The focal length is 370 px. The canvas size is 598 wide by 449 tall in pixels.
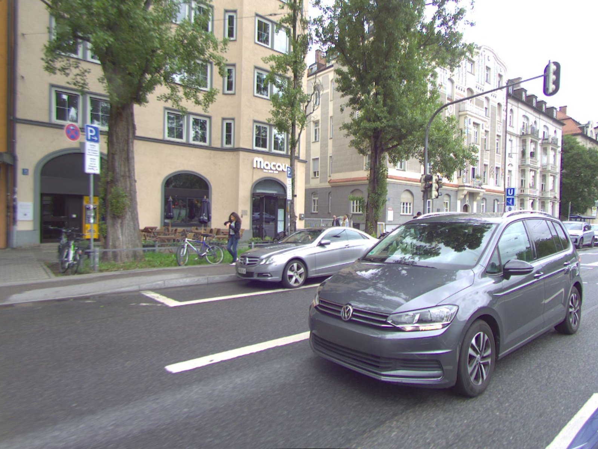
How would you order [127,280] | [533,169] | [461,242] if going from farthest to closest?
[533,169]
[127,280]
[461,242]

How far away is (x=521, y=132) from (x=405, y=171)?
83.8 ft

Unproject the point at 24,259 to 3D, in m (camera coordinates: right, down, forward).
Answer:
(-9.17, 1.11, 12.86)

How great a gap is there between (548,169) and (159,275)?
189 feet

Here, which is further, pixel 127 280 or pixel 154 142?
pixel 154 142

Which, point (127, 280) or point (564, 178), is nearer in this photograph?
point (127, 280)

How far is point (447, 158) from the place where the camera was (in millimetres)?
15372

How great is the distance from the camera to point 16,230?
16.0 meters

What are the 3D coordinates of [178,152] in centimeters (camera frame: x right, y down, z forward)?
(-640, -366, 1998)

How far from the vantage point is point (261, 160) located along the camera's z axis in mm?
21824

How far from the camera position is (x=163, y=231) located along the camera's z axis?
58.4 feet

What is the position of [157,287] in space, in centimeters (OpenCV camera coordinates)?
(-316, 136, 849)

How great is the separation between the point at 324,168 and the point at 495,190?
20650 mm

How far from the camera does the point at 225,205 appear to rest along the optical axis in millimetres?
21442

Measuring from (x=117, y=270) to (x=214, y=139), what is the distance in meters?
12.7

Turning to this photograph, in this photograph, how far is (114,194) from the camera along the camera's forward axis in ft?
37.5

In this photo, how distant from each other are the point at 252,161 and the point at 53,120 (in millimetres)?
9424

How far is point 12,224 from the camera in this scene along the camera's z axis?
15940 mm

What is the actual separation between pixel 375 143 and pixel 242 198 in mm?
8050

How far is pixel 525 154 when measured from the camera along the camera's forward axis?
46688mm

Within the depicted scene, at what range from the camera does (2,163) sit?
51.5 feet

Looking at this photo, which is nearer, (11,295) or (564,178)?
(11,295)

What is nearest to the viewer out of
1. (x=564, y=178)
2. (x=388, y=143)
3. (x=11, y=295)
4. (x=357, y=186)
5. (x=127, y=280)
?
(x=11, y=295)
